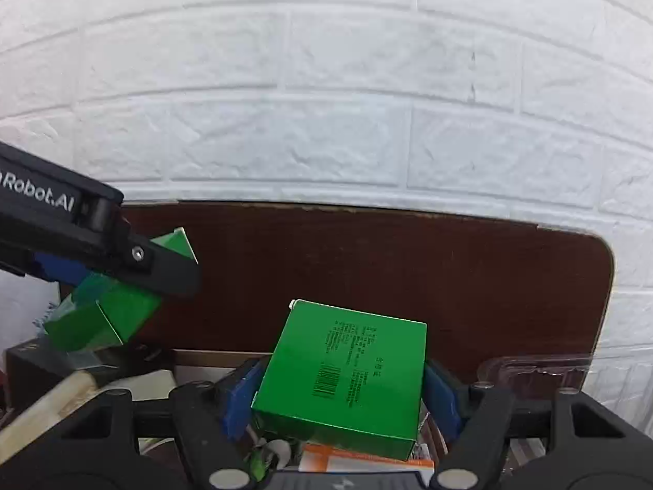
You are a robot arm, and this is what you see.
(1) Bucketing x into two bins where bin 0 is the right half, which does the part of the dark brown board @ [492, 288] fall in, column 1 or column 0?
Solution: column 0
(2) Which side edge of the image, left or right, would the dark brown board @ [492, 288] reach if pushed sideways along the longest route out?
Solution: left
